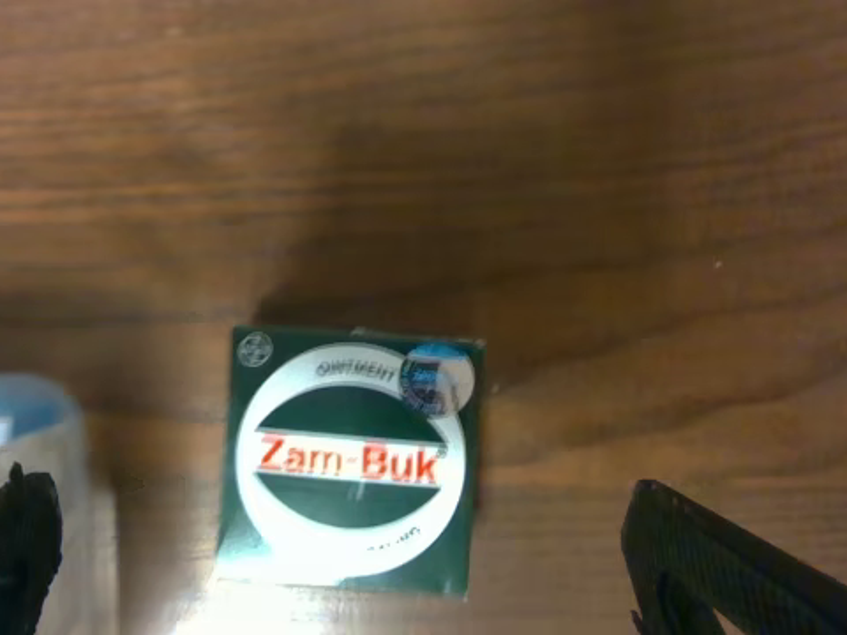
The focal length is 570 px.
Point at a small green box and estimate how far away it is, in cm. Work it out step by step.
Pixel: (352, 441)
Edges: (342, 585), (359, 330)
Size in the image = sqrt((359 - 342)**2 + (585 - 330)**2) = 256 px
Actual size ~ 6.3 cm
Distance = focal length * actual size / size in the image = 570 * 6.3 / 256 = 14.0 cm
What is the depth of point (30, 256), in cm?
17.5
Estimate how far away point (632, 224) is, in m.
0.160
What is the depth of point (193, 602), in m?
0.169
